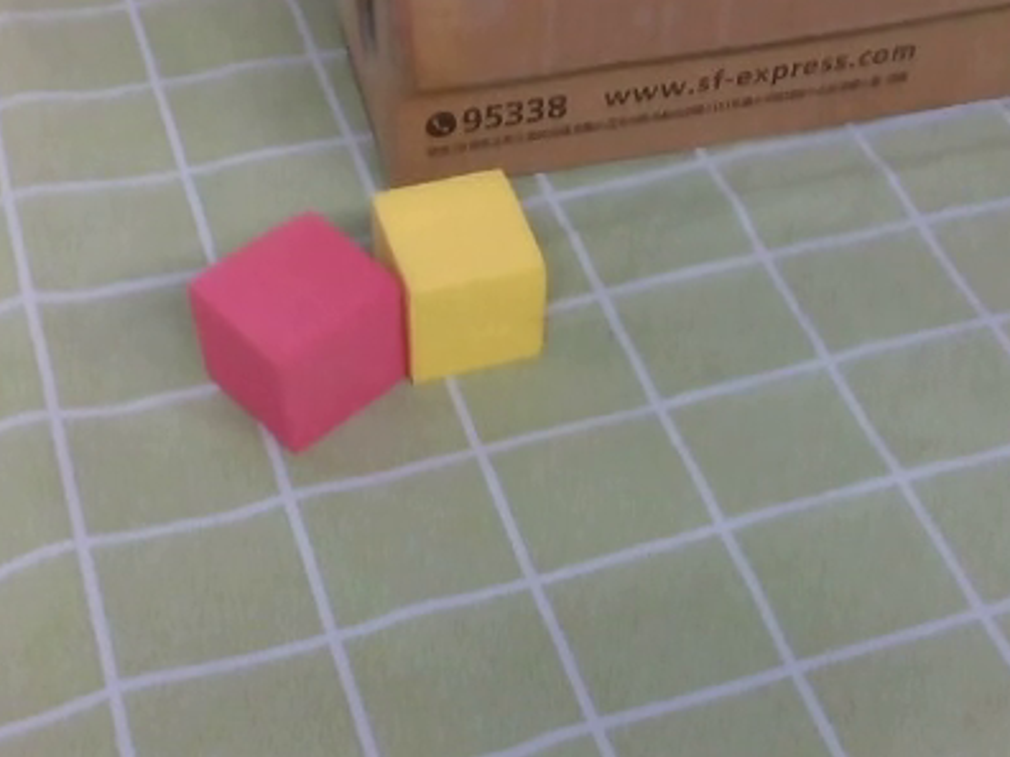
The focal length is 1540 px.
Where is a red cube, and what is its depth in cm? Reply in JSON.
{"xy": [302, 319], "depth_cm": 36.5}
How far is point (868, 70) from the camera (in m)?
0.45
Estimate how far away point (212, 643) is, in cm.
35.0
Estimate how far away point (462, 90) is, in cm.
41.5
